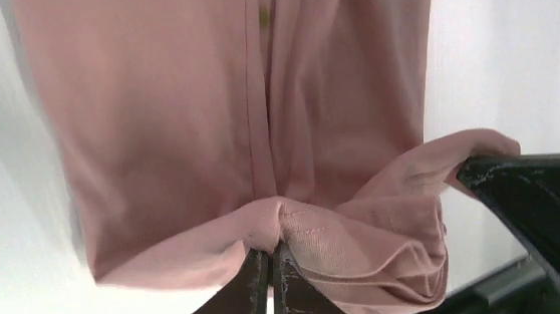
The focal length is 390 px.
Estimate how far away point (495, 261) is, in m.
0.38
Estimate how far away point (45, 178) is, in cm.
18.8
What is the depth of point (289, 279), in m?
0.10
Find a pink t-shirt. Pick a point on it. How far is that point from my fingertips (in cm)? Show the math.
Where the fingertips would meet: pixel (269, 249), depth ≈ 14.9 cm
Pink t-shirt: pixel (183, 112), depth ≈ 19.4 cm
Forward = object depth − fingertip depth = 19.4 − 14.9 = 4.5 cm
Right of the fingertips ≈ -4.4 cm
Down from the fingertips ≈ -6.2 cm
Total distance = √(forward² + right² + down²) = √(4.5² + (-4.4)² + (-6.2)²) = 8.8 cm
